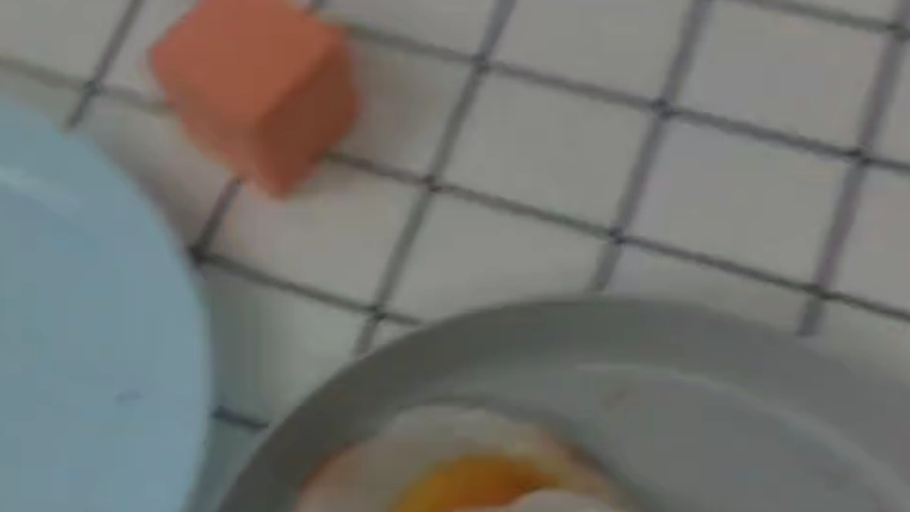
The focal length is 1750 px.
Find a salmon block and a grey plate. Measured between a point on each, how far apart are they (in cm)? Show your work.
Salmon block: pixel (246, 58), depth ~ 42.6 cm
Grey plate: pixel (796, 470), depth ~ 39.0 cm
Difference in the image plane ~ 15.8 cm
Depth difference = 42.6 - 39.0 = 3.6 cm
Total distance = sqrt(difference in the image plane**2 + depth difference**2) = sqrt(15.8**2 + 3.6**2) = 16.2 cm
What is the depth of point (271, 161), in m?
0.434
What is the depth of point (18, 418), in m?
0.428
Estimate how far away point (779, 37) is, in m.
0.446
